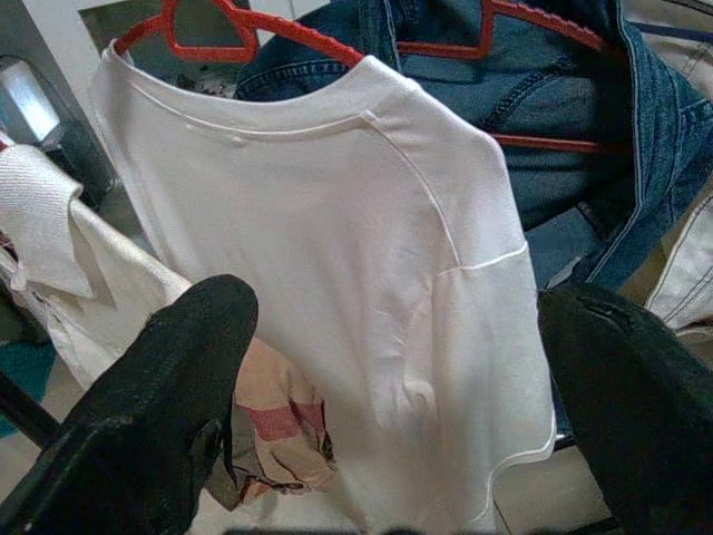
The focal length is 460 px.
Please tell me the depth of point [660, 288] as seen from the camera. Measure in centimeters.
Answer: 33.2 cm
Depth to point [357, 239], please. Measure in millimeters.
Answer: 276 mm
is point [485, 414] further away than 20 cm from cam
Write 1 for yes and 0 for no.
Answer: 1
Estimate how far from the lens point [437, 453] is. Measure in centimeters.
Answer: 35.4 cm
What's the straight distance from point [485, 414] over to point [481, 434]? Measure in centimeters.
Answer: 1.9 cm
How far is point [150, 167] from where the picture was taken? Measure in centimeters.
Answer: 38.7 cm
